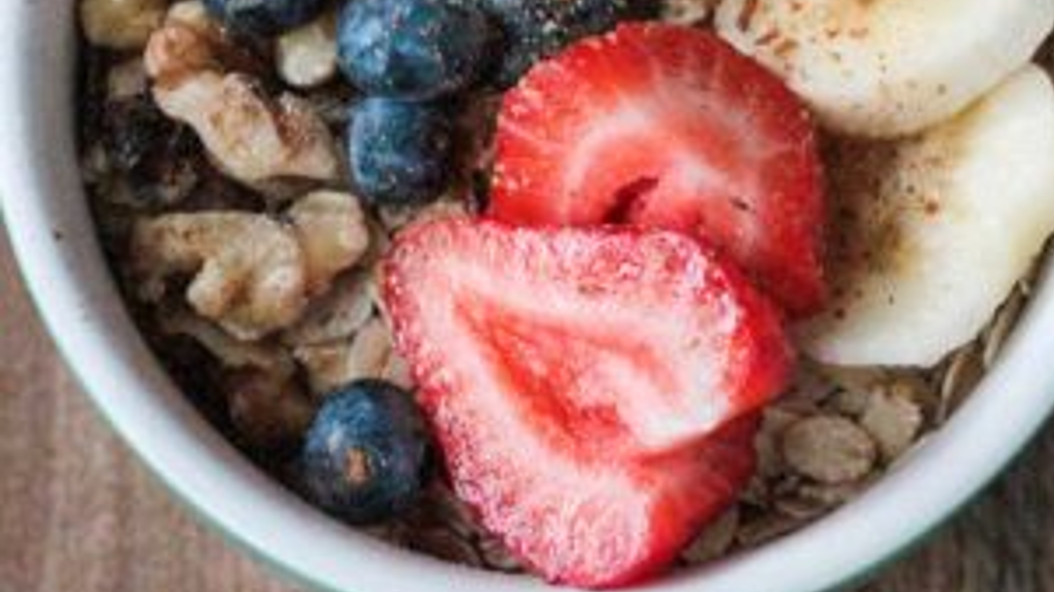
Question: How far is the chopped walnut at (250,260) from me, looking through this camera (mm)?
Answer: Roughly 470mm

Question: Length of the straight line joining the strawberry slice at (583,387) and the banana slice at (905,29) (mm)?
Answer: Roughly 47mm

Question: What distance is the banana slice at (905,29) from the camera at (mm)?
Answer: Roughly 472mm

Question: From the camera, how far is the strawberry slice at (583,387) (mm)?
Answer: Roughly 463mm

Question: Depth to the point at (663,141), please. [mm]
Answer: Roughly 462mm

Question: How far from the camera would you say the point at (964,281) is (mm)?
Answer: Roughly 469mm

